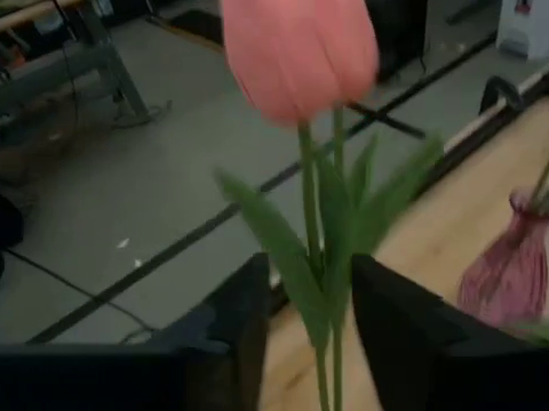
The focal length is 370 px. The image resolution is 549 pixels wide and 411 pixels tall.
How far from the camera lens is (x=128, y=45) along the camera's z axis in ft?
12.47

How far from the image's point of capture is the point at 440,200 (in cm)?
44.9

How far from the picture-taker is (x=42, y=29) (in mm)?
2613

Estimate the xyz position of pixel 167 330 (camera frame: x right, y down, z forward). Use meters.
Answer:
(-0.018, 0.021, 0.062)

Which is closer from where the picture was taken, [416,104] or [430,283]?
[430,283]

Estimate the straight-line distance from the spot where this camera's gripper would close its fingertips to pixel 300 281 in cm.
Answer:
3.6

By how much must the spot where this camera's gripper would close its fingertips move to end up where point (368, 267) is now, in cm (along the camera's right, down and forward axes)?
(1.2, -0.4, -1.5)

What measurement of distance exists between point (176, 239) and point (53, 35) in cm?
200.0

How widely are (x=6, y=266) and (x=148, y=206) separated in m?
0.74

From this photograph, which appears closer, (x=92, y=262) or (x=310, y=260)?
(x=310, y=260)

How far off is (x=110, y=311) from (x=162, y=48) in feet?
9.11

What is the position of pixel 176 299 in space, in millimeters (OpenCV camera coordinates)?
(-394, 381, 1495)

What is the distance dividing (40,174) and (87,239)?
870 millimetres

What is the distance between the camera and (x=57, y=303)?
1.60 metres

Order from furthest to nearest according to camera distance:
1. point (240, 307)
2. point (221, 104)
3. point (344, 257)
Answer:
point (221, 104) > point (344, 257) > point (240, 307)

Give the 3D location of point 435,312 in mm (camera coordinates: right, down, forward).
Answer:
(30, 20, 69)

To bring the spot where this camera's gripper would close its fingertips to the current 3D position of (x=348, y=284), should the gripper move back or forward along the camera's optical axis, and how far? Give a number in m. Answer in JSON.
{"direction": "forward", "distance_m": 0.034}

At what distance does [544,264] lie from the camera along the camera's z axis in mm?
285

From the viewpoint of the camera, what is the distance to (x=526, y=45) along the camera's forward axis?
1.98m

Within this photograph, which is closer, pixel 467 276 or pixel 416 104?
pixel 467 276

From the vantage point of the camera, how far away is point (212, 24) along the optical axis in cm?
361.7

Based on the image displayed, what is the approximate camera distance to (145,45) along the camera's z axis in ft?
12.09

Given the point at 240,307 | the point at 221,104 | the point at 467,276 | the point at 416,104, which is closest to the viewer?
the point at 240,307

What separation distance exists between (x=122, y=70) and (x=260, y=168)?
1253mm

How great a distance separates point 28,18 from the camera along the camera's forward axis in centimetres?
187.3

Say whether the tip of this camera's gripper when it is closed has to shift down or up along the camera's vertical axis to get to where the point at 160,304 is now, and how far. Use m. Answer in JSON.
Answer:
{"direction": "down", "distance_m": 0.379}
